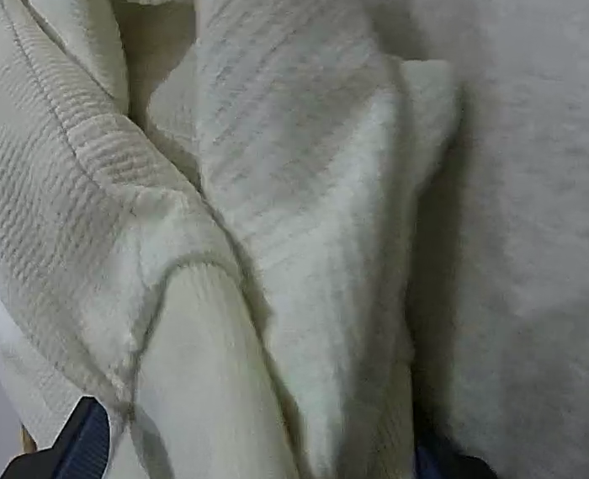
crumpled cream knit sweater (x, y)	(x=207, y=198)
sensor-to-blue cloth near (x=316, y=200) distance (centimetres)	not found
